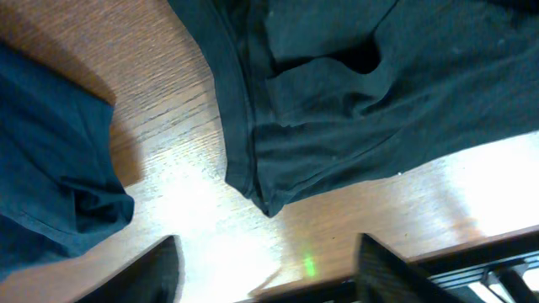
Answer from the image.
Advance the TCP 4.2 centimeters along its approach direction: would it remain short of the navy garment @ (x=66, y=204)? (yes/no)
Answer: Yes.
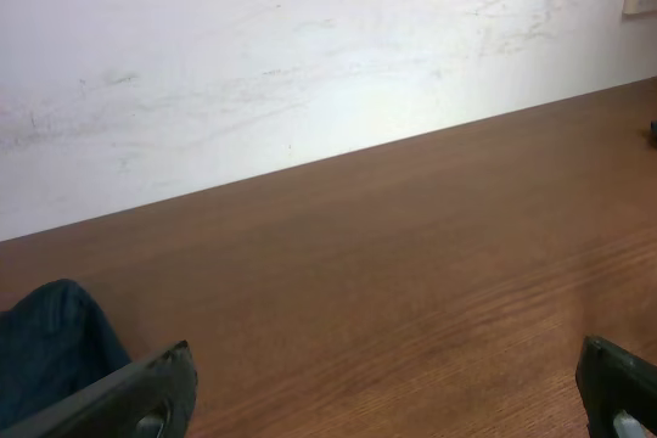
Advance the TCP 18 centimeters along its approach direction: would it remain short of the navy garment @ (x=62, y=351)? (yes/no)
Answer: No.
